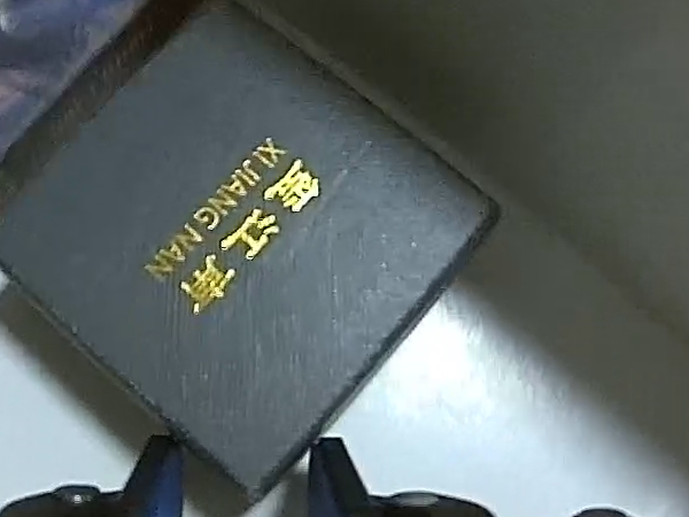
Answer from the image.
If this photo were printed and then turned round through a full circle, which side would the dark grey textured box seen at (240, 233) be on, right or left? left
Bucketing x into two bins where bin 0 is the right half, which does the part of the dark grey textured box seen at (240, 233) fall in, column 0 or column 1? column 1
